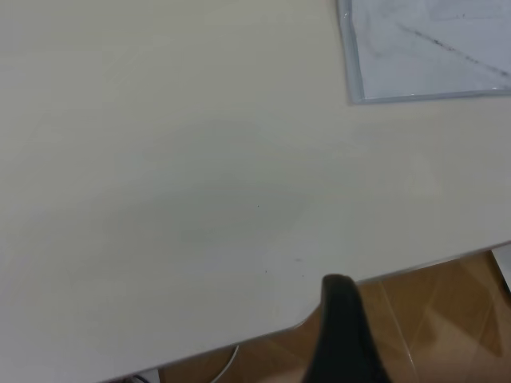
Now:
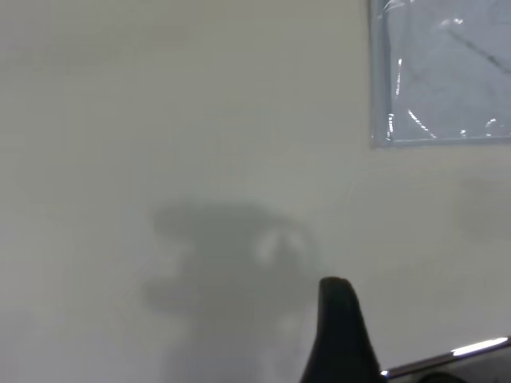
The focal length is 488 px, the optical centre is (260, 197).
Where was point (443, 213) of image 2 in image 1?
[414, 147]
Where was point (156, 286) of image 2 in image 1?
[169, 206]
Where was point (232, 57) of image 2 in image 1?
[234, 43]
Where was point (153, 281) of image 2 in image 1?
[167, 202]
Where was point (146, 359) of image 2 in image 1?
[159, 267]
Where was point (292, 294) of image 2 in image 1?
[289, 212]
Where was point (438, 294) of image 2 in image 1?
[419, 209]
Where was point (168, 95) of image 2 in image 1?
[184, 68]
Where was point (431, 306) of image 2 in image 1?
[414, 220]
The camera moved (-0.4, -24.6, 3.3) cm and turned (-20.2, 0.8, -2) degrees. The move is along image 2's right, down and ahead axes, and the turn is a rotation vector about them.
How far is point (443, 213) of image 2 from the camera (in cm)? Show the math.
In image 1: (414, 147)
Lens distortion: small
Without the rotation = (414, 147) rotated by (20.2, -0.8, 2) degrees = (427, -35)
Disparity in y = -35 - 213 = -248 px
Pixels from centre = -35 - 197 = -232 px
Depth = (focal length * move down - pixels from centre * move ahead) / disparity = (488 * (-24.6) - (-232) * 3.3) / (-248) = (-12004.8 - (-765.6)) / (-248) = -11239.2 / (-248) = 45.3 cm
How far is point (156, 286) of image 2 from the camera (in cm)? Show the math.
In image 1: (169, 206)
Lens distortion: small
Without the rotation = (169, 206) rotated by (20.2, -0.8, 2) degrees = (159, 24)
Disparity in y = 24 - 286 = -262 px
Pixels from centre = 24 - 197 = -173 px
Depth = (focal length * move down - pixels from centre * move ahead) / disparity = (488 * (-24.6) - (-173) * 3.3) / (-262) = (-12004.8 - (-570.9)) / (-262) = -11433.9 / (-262) = 43.6 cm
